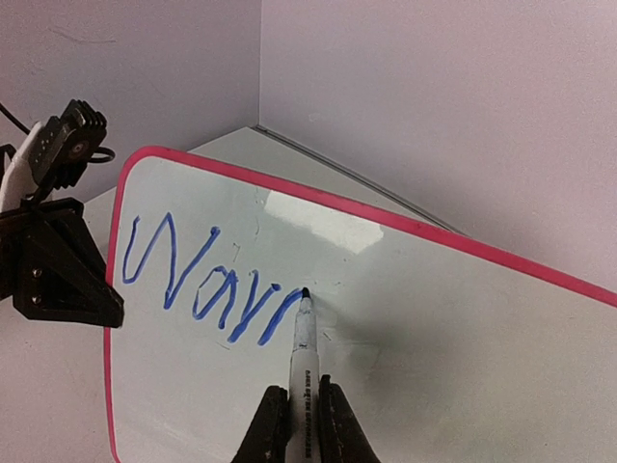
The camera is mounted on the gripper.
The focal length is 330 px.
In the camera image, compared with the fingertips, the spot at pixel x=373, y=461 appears lower.
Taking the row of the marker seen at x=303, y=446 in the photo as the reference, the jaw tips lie above it.
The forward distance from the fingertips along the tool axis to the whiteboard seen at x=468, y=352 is 1.0 inches.
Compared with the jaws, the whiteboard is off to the right.
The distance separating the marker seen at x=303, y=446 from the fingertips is 0.9 inches.
